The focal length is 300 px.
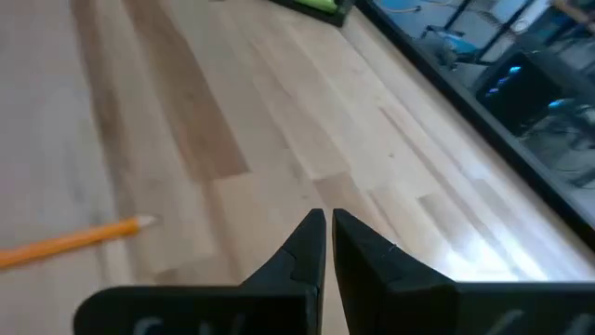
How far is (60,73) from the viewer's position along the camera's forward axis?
212 mm

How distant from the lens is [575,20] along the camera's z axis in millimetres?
2201

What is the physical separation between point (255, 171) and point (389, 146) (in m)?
0.15

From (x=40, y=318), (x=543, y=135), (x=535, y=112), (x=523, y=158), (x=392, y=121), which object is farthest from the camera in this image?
(x=543, y=135)

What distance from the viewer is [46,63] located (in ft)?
0.70

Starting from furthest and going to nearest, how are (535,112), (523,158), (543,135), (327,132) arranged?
(543,135)
(535,112)
(523,158)
(327,132)

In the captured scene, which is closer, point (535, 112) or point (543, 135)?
point (535, 112)

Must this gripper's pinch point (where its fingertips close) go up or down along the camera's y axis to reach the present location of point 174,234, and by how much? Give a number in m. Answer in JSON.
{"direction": "down", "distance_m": 0.020}

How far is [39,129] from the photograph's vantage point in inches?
7.14

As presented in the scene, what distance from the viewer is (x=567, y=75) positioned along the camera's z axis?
2.19m

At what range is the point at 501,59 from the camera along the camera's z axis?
2.50 m

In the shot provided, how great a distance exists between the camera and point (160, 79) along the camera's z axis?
244 millimetres

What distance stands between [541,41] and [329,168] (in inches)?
118.84

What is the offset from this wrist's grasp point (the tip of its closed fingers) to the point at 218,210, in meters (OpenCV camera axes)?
(-0.065, 0.009, 0.083)

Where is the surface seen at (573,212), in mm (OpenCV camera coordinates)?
(295, 50, 328)

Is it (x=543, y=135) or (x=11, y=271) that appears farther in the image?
(x=543, y=135)

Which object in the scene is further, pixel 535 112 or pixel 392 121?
pixel 535 112

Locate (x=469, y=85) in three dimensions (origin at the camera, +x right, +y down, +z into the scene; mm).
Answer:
(1494, -745, 2713)

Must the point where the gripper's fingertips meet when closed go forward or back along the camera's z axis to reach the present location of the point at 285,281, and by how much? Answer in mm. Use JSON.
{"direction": "back", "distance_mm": 51}

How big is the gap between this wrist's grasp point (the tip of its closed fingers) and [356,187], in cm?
14.4

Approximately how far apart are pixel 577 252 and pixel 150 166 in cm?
40.8

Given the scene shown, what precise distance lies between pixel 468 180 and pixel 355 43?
0.24 metres

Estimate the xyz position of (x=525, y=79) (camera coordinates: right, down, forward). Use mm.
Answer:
(1721, -685, 2326)

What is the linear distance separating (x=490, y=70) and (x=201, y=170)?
3037 millimetres

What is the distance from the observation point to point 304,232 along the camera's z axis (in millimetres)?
83

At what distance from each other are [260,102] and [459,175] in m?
0.22

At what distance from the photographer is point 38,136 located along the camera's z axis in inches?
7.04
